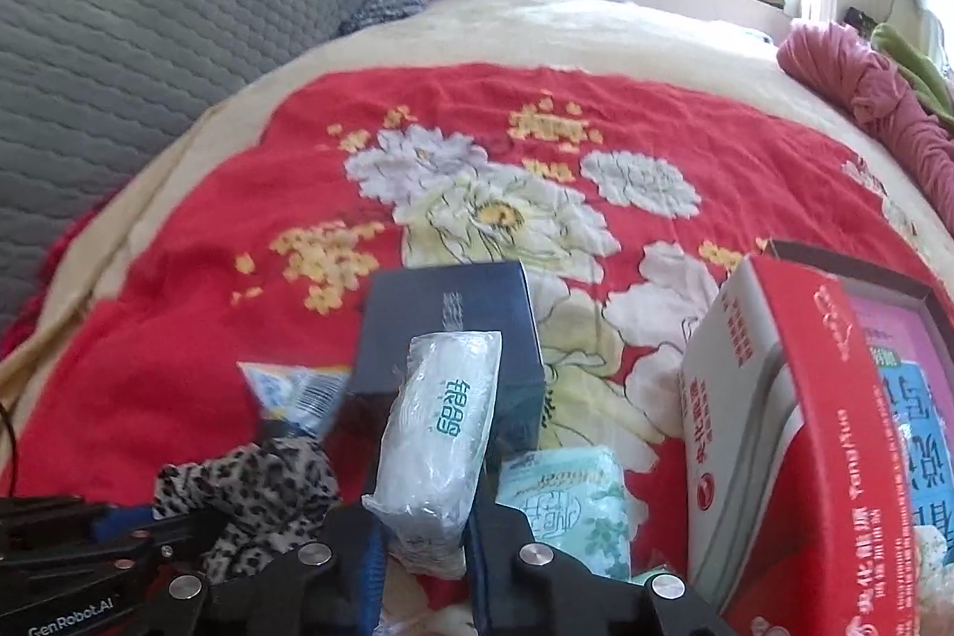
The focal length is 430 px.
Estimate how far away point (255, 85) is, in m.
0.672
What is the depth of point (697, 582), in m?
0.132
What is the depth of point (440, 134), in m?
0.401
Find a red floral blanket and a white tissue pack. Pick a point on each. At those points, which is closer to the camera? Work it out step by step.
Red floral blanket: at (629, 193), depth ≈ 30.7 cm
White tissue pack: at (440, 419), depth ≈ 9.7 cm
Comparison: 9.7 < 30.7
Closer: white tissue pack
